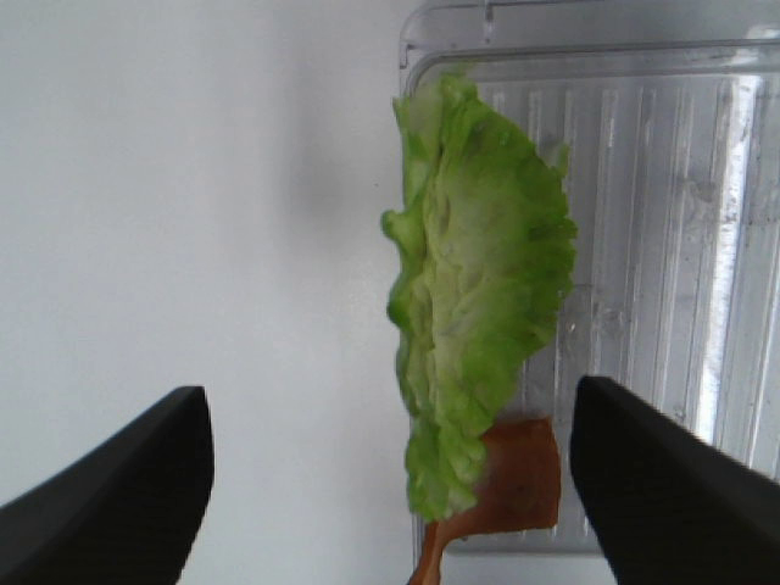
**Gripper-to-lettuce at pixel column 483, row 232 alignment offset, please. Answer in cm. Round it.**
right: 3 cm, then up: 2 cm

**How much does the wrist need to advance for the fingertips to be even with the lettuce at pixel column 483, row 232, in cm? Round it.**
about 8 cm

